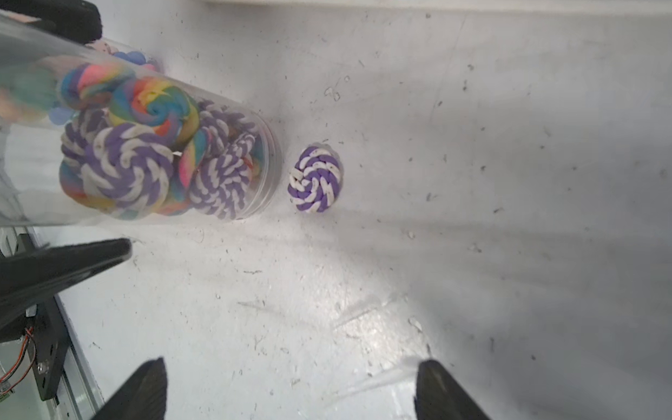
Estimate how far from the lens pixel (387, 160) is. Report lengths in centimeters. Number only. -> 13.8
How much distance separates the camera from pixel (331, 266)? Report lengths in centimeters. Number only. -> 15.2
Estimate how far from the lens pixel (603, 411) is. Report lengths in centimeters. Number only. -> 10.5
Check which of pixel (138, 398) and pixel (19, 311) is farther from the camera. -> pixel (19, 311)
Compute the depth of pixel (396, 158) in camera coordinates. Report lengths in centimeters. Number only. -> 13.6
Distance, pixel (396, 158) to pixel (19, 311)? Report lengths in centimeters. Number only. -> 13.1
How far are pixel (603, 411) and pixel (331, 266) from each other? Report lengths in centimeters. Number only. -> 8.6
